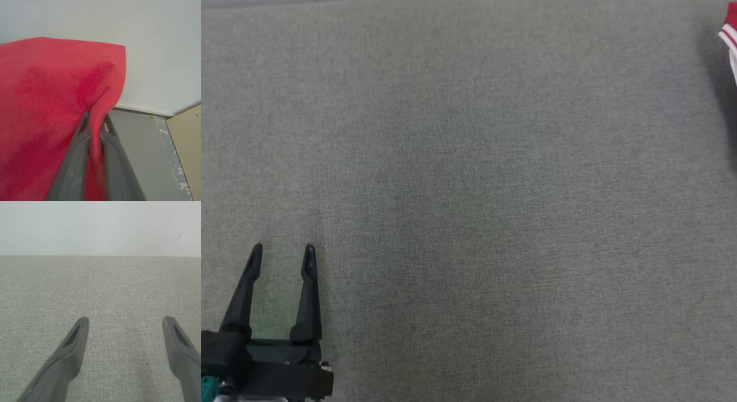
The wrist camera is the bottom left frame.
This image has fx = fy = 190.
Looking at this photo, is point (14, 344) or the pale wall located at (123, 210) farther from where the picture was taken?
I'd go with the pale wall located at (123, 210).
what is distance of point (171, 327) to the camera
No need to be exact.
Its depth is about 0.09 m.
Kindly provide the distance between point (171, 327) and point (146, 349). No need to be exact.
My estimate is 0.07 m.
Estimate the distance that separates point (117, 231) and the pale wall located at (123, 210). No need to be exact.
Somewhere around 0.05 m.
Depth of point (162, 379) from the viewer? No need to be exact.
0.13 m or so.
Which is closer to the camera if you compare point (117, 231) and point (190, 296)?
Point (190, 296), I think.
